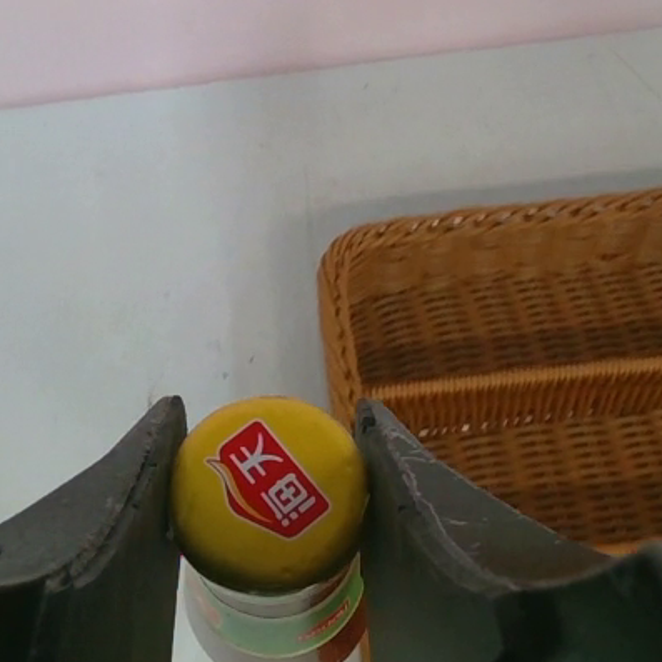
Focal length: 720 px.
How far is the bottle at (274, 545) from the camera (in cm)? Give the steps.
Physical span: about 2.8 cm
Edge pixels: (180, 545), (357, 545)
Span in the image = 357 - 180 = 177 px
Distance = focal length * physical span / span in the image = 720 * 2.8 / 177 = 11.4 cm
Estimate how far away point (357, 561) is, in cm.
12.7
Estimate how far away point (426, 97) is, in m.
0.526
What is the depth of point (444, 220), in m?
0.399
